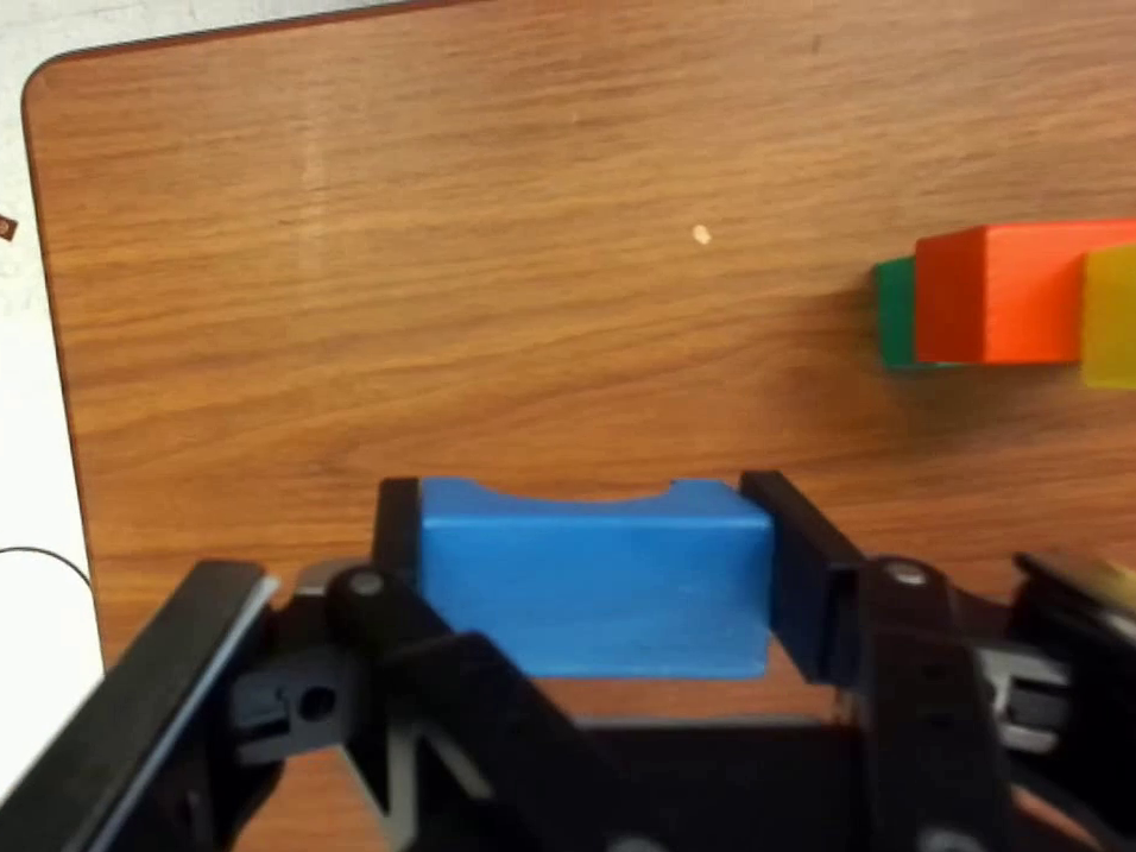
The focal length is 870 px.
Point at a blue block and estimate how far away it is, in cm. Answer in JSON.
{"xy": [612, 589], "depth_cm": 14.4}
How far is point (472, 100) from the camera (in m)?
0.243
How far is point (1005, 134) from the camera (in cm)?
23.7
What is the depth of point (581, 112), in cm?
24.2
